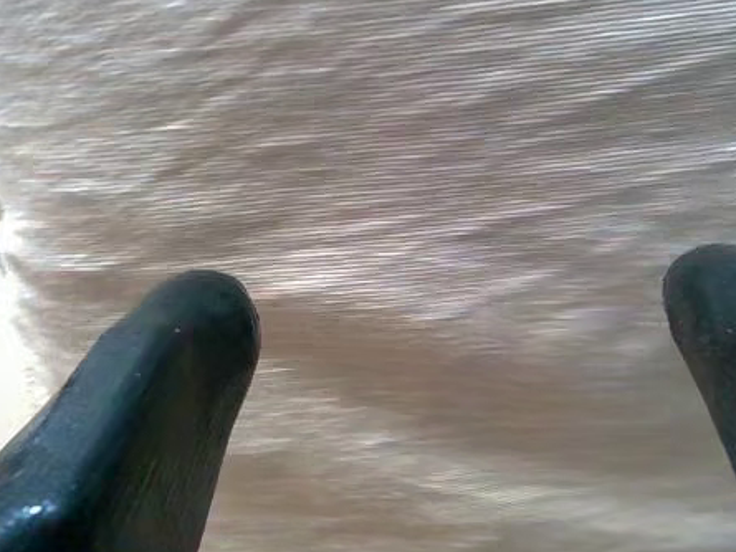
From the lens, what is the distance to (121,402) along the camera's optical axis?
6.9 cm

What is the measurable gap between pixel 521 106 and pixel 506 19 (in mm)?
21

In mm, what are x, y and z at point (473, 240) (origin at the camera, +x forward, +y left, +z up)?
(179, -28, 10)

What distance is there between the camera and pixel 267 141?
6.57 inches

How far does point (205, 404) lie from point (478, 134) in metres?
0.104

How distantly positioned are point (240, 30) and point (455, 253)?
0.079 m

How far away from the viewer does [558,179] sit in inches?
6.63

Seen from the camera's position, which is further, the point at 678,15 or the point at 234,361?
the point at 678,15

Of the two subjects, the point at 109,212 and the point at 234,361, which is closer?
the point at 234,361

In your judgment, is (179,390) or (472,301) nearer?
(179,390)

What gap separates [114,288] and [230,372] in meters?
0.106

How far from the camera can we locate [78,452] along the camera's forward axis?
64 mm

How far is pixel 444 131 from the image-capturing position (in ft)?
0.535

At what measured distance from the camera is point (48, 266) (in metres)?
0.188

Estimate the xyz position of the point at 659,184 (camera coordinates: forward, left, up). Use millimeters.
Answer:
(168, -75, 24)

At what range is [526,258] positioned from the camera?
18.1 centimetres

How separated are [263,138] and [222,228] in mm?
27

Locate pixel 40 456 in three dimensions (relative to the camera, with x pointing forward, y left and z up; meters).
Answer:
(0.064, 0.030, -0.016)

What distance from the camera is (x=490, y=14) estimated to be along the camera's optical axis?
0.147m

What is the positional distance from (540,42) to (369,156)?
1.94 inches

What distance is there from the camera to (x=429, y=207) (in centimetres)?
17.4
